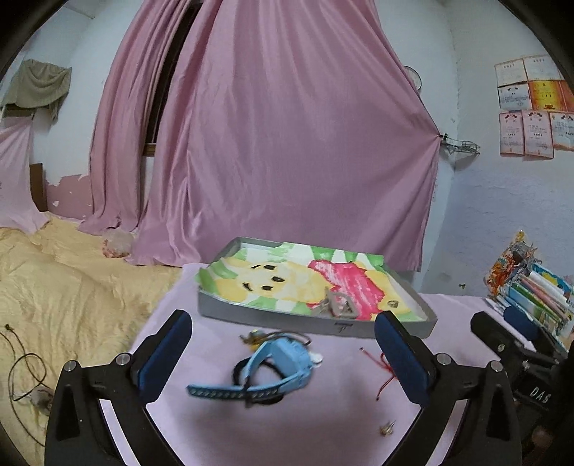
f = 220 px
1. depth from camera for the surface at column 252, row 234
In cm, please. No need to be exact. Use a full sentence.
The camera is separated from the surface at column 252, row 234 by 106 cm.
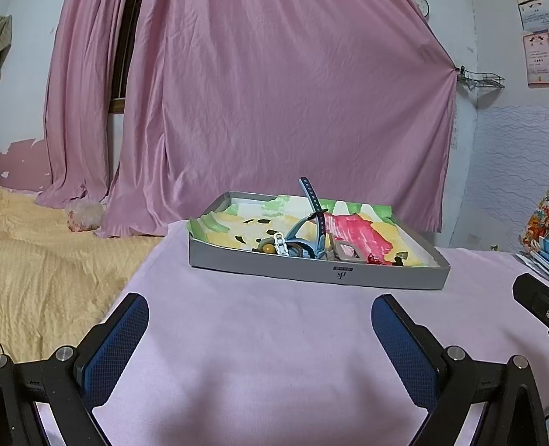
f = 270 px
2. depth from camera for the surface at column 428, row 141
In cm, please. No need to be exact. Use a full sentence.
The camera is separated from the surface at column 428, row 141 by 109 cm.
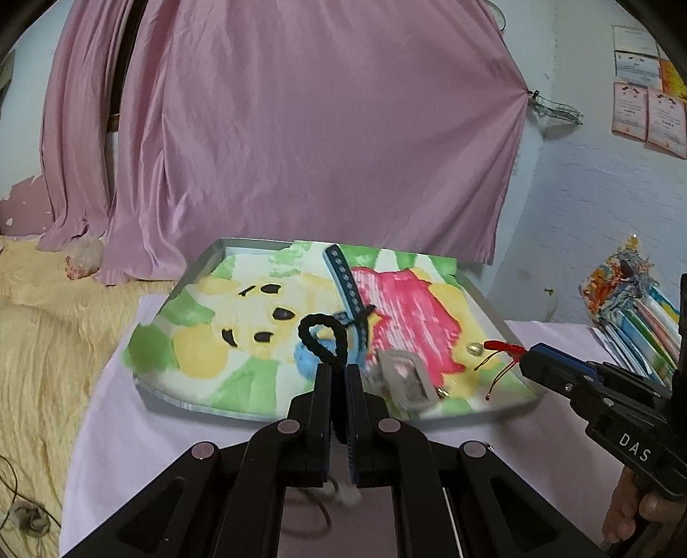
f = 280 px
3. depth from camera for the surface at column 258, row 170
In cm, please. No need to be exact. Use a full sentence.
The camera is separated from the surface at column 258, row 170 by 83 cm.
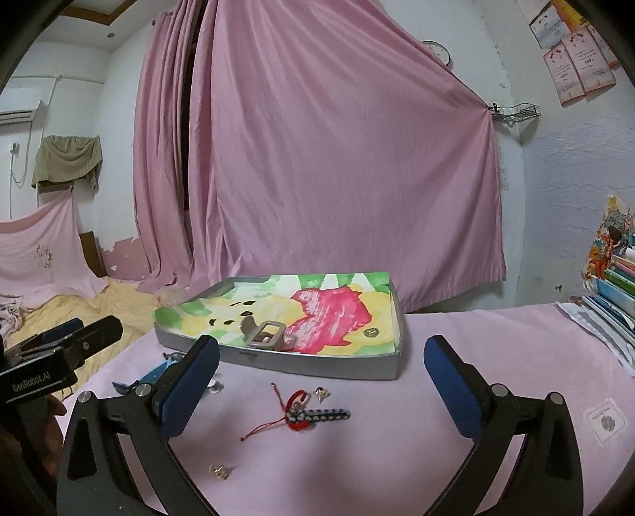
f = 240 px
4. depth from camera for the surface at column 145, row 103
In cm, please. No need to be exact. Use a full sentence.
The camera is separated from the surface at column 145, row 103 by 116 cm.
